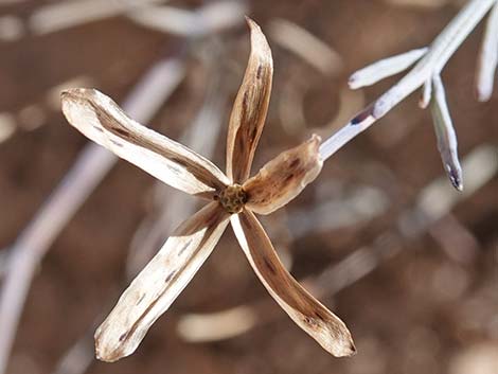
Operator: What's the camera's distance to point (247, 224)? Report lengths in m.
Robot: about 0.093 metres
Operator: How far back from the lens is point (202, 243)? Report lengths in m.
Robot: about 0.092 metres
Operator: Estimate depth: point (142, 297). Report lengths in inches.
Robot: about 3.6 inches
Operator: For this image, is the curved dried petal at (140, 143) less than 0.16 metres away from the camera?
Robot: yes
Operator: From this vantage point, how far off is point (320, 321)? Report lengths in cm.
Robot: about 9.1 centimetres
